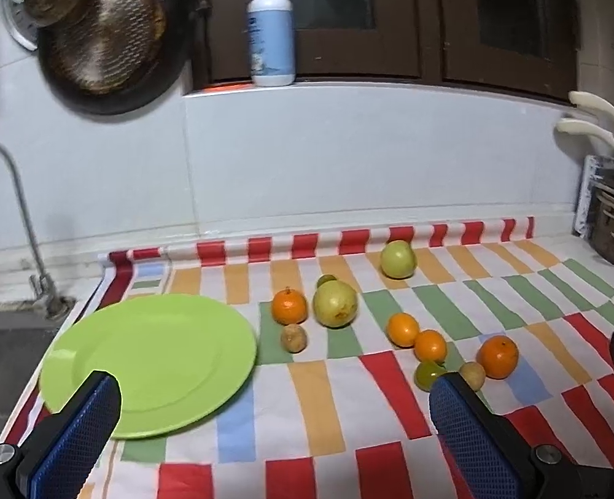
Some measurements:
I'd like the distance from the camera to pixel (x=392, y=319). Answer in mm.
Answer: That's 371 mm.
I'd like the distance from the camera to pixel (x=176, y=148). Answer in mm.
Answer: That's 486 mm.
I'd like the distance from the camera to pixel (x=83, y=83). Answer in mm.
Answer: That's 387 mm.
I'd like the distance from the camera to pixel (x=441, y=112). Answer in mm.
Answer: That's 524 mm.
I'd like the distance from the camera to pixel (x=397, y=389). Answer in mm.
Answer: That's 313 mm.
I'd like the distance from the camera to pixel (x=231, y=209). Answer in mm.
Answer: That's 536 mm.
